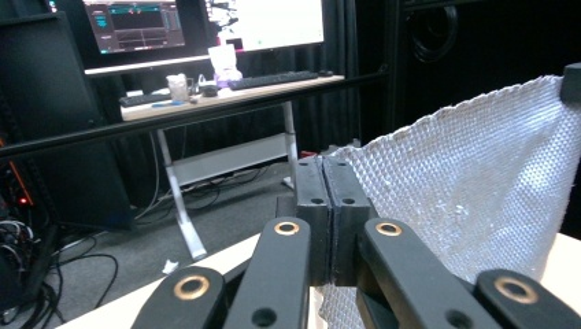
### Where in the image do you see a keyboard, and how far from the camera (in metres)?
(274, 77), 1.51 metres

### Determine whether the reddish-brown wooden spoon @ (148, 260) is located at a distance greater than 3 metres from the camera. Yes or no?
I don't see a reddish-brown wooden spoon.

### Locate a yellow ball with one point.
I can't tell, because I don't see any yellow ball.

